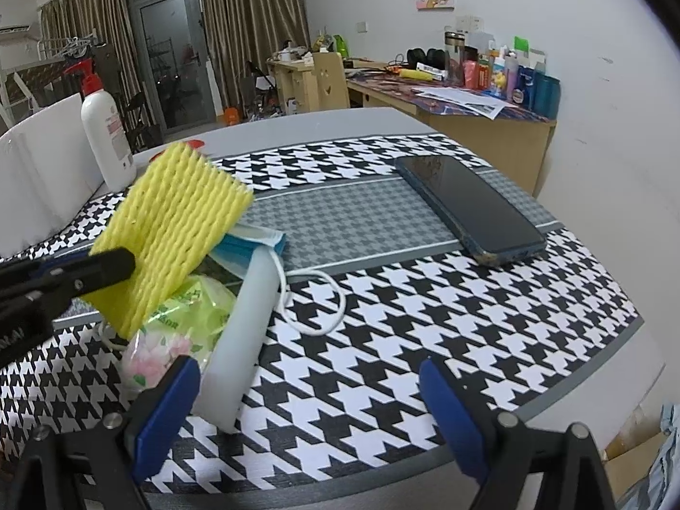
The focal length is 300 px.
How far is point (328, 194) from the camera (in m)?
0.256
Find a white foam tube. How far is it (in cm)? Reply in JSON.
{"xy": [229, 373], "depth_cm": 12.8}
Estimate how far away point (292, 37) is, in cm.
267.3
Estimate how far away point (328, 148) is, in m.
0.339
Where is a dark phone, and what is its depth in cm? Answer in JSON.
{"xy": [490, 228], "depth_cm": 18.7}
